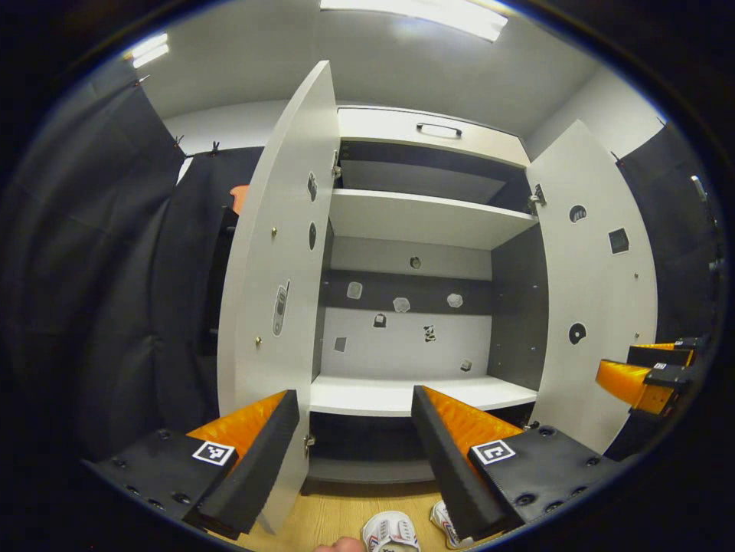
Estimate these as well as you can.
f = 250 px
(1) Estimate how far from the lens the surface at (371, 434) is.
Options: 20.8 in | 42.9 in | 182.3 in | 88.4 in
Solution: 20.8 in
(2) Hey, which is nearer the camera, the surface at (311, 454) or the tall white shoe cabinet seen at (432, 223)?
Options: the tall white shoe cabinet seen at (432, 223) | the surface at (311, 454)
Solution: the surface at (311, 454)
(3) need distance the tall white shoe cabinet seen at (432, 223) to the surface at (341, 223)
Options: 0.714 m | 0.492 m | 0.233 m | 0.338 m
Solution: 0.233 m
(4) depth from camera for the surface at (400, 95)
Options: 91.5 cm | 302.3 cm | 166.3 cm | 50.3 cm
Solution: 166.3 cm
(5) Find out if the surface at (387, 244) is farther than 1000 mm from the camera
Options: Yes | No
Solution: No
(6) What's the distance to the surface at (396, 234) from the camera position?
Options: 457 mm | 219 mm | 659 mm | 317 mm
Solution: 659 mm
